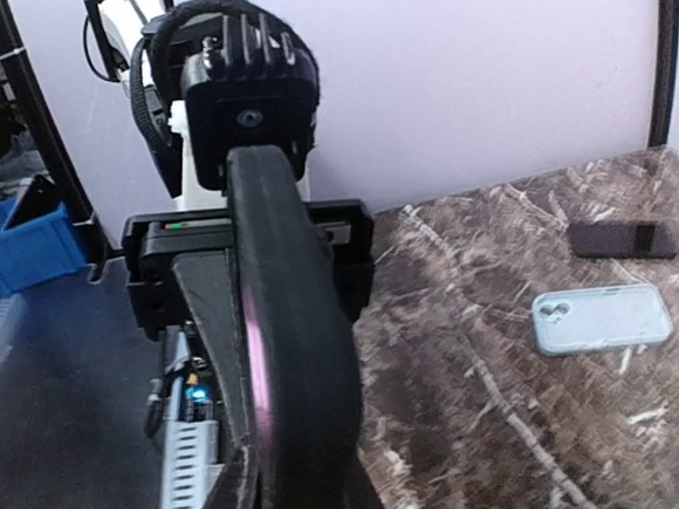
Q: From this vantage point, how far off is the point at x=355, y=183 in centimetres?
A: Roughly 70.5 cm.
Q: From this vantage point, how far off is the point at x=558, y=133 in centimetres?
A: Roughly 71.6 cm.
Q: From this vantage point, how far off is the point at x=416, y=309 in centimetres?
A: Roughly 52.3 cm.
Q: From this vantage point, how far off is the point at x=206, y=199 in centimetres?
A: Roughly 20.6 cm.
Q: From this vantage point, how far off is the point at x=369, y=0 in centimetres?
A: Roughly 55.1 cm.
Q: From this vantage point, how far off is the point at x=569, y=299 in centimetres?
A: Roughly 48.2 cm.
